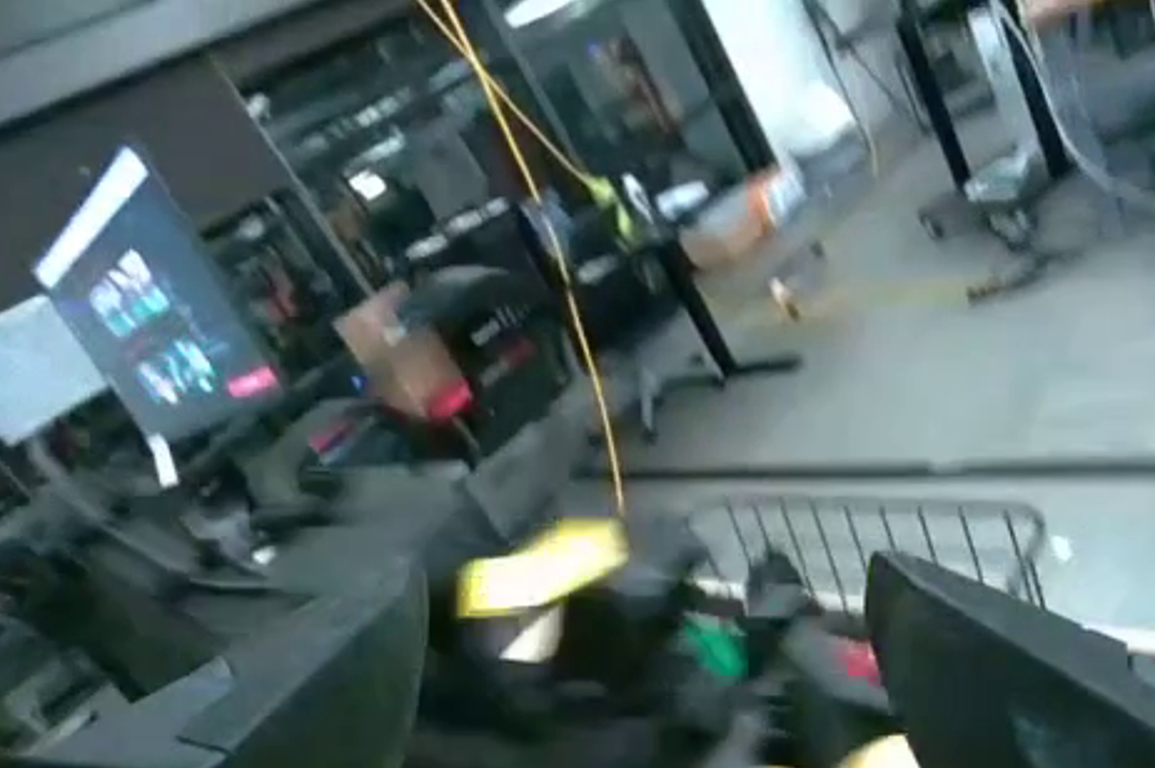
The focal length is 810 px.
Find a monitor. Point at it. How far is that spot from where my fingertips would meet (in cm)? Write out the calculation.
Where the fingertips would meet: at (661, 586), depth ~ 10.9 cm
Monitor: at (128, 273), depth ~ 103.3 cm
Forward = object depth - fingertip depth = 103.3 - 10.9 = 92.4 cm
Right of the fingertips ~ -59.4 cm
Down from the fingertips ~ -24.3 cm
Total distance = sqrt(forward**2 + right**2 + down**2) = sqrt(92.4**2 + (-59.4)**2 + (-24.3)**2) = 112.5 cm
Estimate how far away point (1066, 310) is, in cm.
276.1
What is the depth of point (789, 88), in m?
5.16
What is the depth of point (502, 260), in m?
2.72
